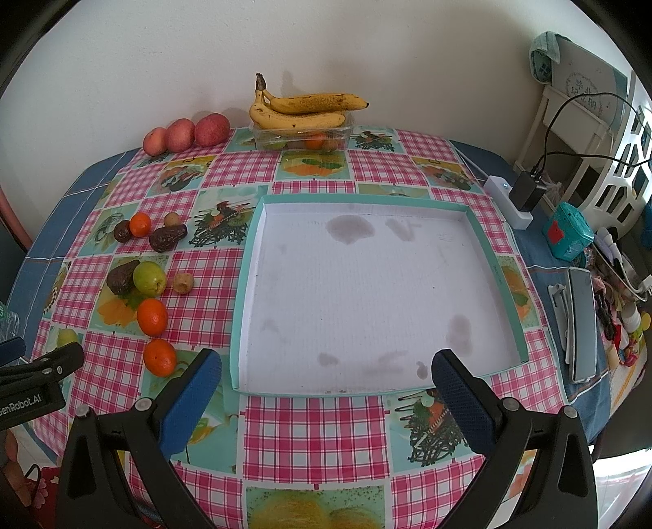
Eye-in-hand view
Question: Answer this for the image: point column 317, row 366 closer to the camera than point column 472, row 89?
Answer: Yes.

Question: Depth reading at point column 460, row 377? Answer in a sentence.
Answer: The estimated depth of point column 460, row 377 from the camera is 7.8cm.

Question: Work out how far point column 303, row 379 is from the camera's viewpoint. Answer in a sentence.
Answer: The camera's distance to point column 303, row 379 comes out to 20.8cm.

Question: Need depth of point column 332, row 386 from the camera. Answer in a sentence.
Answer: Relative to the camera, point column 332, row 386 sits at a depth of 20.6cm.

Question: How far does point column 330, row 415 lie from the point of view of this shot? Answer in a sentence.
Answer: Seen from the camera, point column 330, row 415 lies at a depth of 19.2cm.

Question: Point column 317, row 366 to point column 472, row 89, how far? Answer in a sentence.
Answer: distance from point column 317, row 366 to point column 472, row 89 is roughly 64.6cm

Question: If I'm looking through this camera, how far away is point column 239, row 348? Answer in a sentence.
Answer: Point column 239, row 348 is at a depth of 20.6cm.

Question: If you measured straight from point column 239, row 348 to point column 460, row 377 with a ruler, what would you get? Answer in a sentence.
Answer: The distance separating point column 239, row 348 and point column 460, row 377 is roughly 18.0cm.

